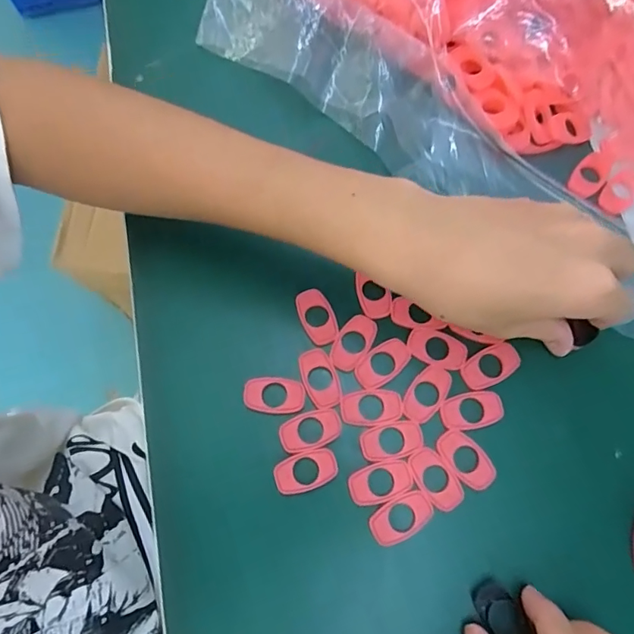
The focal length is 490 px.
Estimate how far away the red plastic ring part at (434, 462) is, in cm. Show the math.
Endpoints: (413, 453), (457, 506)
Actual size ≈ 3.5 cm
Size in the image = √((457 - 413)² + (506 - 453)²) = 69 px
Depth = focal length · actual size / size in the image = 490 · 3.5 / 69 = 24.9 cm
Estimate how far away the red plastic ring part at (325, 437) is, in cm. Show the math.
Endpoints: (279, 438), (341, 423)
Actual size ≈ 3.3 cm
Size in the image = √((341 - 279)² + (438 - 423)²) = 64 px
Depth = focal length · actual size / size in the image = 490 · 3.3 / 64 = 25.3 cm
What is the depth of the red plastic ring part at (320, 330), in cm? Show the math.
Endpoints: (304, 291), (330, 343)
Actual size ≈ 3.3 cm
Size in the image = √((330 - 304)² + (343 - 291)²) = 58 px
Depth = focal length · actual size / size in the image = 490 · 3.3 / 58 = 27.9 cm
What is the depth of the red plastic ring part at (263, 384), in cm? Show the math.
Endpoints: (242, 395), (305, 397)
Actual size ≈ 3.3 cm
Size in the image = √((305 - 242)² + (397 - 395)²) = 63 px
Depth = focal length · actual size / size in the image = 490 · 3.3 / 63 = 25.7 cm
